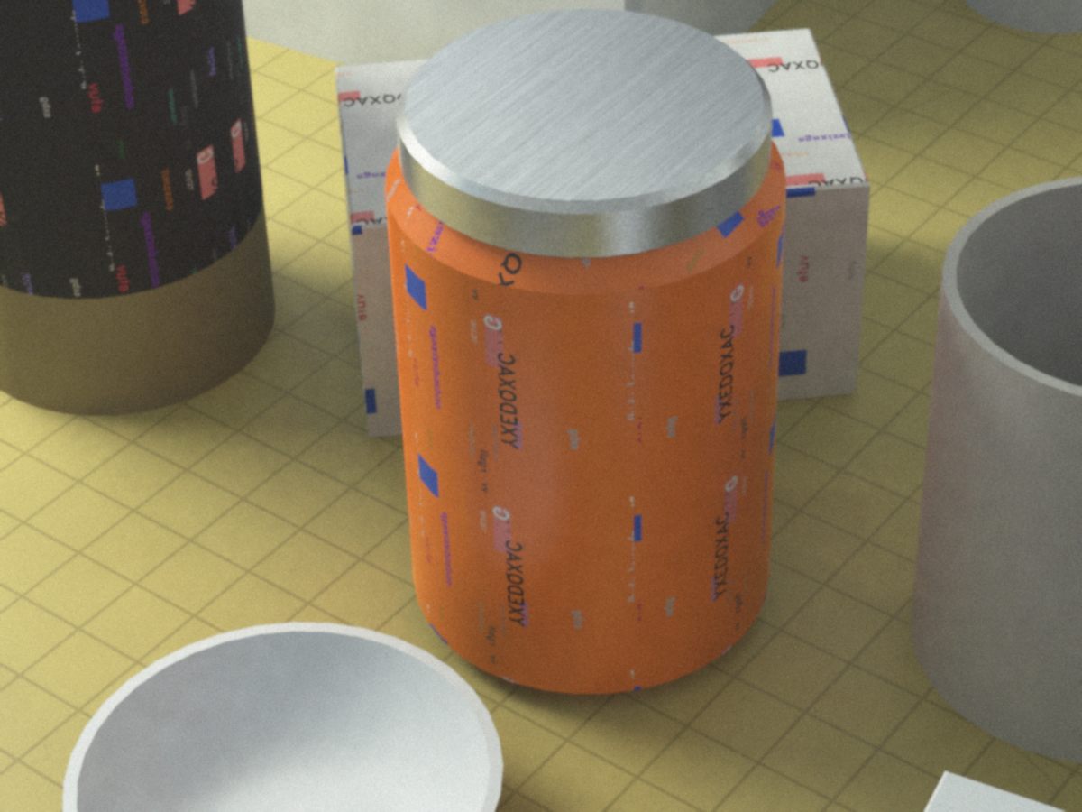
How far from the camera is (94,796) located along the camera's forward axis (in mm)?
580

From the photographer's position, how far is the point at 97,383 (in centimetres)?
71.1

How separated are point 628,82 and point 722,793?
0.17 metres

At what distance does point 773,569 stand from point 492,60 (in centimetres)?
15.9

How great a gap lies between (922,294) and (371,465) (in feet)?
0.56

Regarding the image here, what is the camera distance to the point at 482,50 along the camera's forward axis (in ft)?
1.93

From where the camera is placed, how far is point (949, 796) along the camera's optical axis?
504 millimetres

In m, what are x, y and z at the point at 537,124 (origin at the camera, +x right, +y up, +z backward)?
(-0.001, 0.061, -0.562)

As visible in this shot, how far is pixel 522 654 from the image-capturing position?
2.027 feet

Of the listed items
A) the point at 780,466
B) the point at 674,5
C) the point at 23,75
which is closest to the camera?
the point at 23,75

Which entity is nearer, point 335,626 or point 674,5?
point 335,626

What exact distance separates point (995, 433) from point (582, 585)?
0.333 feet

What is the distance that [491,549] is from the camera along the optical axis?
601 mm

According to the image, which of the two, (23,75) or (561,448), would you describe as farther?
(23,75)

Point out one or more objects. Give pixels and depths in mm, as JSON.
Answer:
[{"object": "jar", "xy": [588, 345], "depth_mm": 556}]

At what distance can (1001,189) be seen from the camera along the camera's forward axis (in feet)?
2.60

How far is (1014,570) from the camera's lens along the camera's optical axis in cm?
58.3

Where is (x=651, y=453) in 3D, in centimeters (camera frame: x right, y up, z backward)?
(2.4, -1.0, -57.7)
